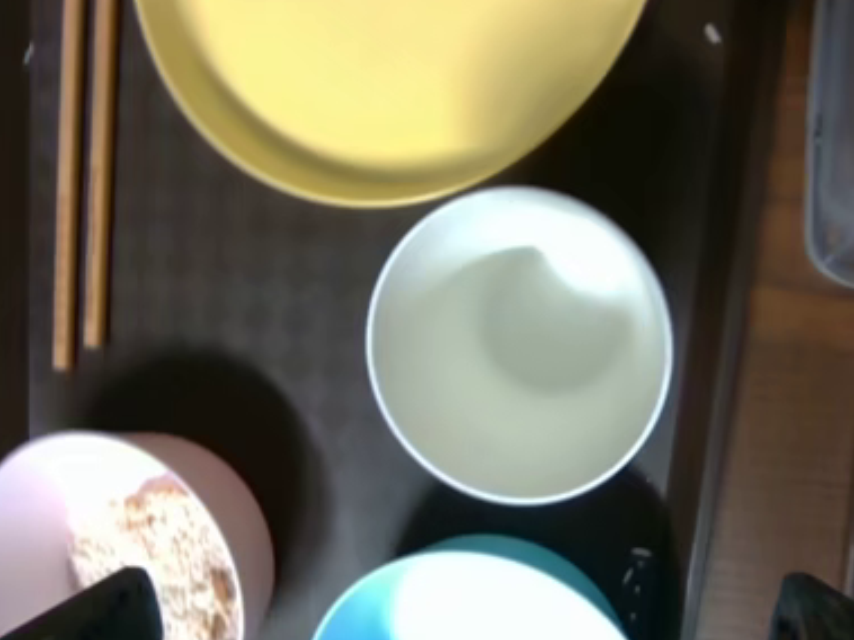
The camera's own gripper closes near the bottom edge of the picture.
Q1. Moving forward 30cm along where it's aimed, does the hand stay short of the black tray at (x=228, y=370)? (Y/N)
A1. N

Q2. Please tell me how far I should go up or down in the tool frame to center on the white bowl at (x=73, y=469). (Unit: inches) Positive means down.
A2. 3.4

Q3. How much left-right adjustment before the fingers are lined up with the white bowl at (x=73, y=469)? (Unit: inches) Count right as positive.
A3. -6.0

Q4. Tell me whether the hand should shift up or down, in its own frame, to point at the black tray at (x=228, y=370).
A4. down

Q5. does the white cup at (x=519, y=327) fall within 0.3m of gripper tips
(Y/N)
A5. Y

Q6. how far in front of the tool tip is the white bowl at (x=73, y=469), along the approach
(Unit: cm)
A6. 17.4

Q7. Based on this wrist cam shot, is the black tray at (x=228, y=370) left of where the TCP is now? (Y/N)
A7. Y

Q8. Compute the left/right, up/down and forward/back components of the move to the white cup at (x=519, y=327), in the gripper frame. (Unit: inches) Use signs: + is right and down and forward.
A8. (0.8, 0.9, 6.8)

